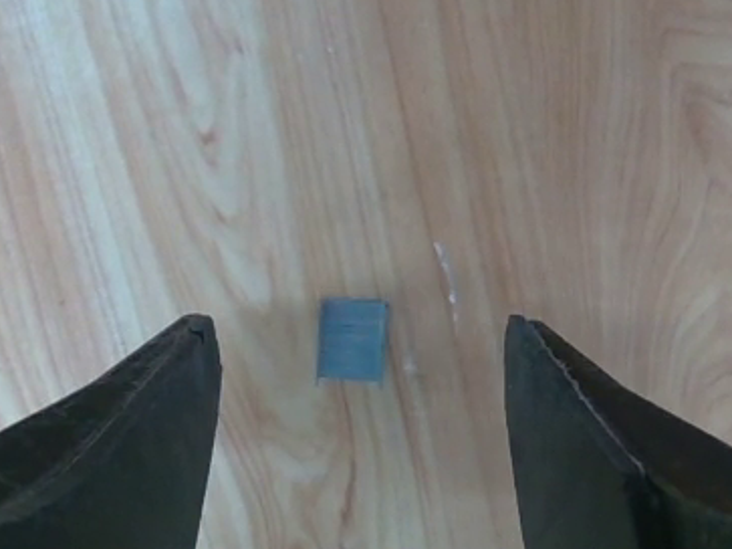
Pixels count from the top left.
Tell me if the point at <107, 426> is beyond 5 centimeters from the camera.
Yes.

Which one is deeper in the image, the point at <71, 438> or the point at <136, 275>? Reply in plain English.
As for the point at <136, 275> and the point at <71, 438>, the farther away is the point at <136, 275>.

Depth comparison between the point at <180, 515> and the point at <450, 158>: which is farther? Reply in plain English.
In terms of distance to the camera, between the point at <180, 515> and the point at <450, 158> the larger belongs to the point at <450, 158>.

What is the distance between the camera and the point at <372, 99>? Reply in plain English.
Measured from the camera, the point at <372, 99> is 16.2 centimeters away.

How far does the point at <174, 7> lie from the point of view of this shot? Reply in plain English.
The distance from the camera to the point at <174, 7> is 15.8 centimeters.

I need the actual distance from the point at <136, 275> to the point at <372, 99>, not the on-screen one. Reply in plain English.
The distance separating the point at <136, 275> and the point at <372, 99> is roughly 5.7 centimeters.

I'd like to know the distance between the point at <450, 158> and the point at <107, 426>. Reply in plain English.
The estimated distance from the point at <107, 426> to the point at <450, 158> is 9.1 centimeters.

